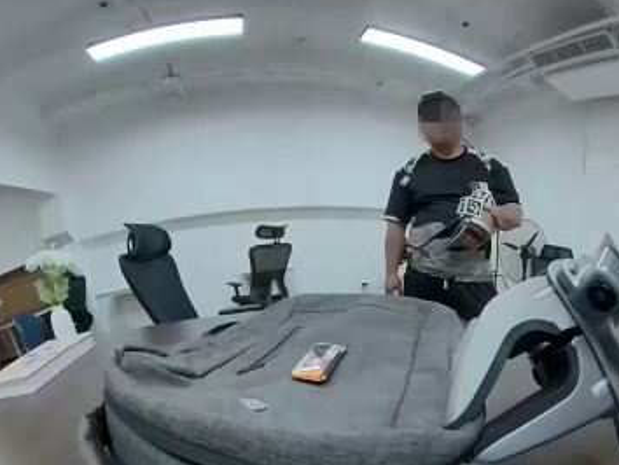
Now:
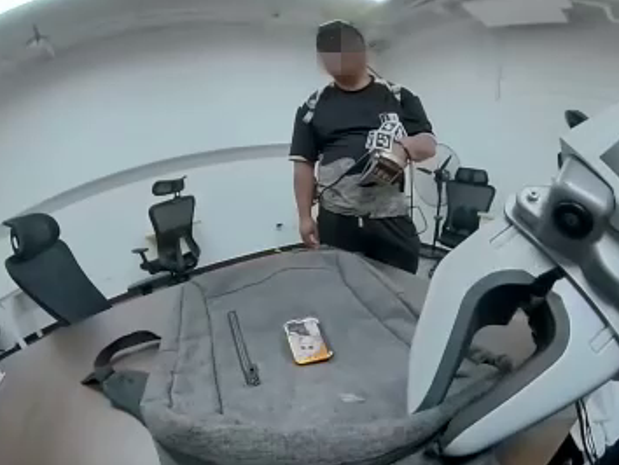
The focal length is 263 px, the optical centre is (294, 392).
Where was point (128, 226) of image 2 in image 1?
[228, 260]
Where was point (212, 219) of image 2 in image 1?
[304, 269]
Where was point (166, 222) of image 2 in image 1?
[263, 264]
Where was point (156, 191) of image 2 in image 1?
[259, 234]
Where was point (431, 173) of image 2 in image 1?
[517, 249]
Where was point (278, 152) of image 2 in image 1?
[375, 215]
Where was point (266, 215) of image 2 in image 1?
[354, 273]
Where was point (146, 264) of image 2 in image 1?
[237, 297]
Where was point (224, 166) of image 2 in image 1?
[323, 222]
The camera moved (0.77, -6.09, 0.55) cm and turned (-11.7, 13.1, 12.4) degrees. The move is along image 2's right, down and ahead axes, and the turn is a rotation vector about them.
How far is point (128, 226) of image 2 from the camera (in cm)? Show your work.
In image 1: (228, 260)
Lens distortion: too large to triangulate
Depth ≈ 235.0 cm
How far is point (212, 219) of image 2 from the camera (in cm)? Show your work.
In image 1: (304, 269)
Lens distortion: too large to triangulate
Depth ≈ 275.5 cm
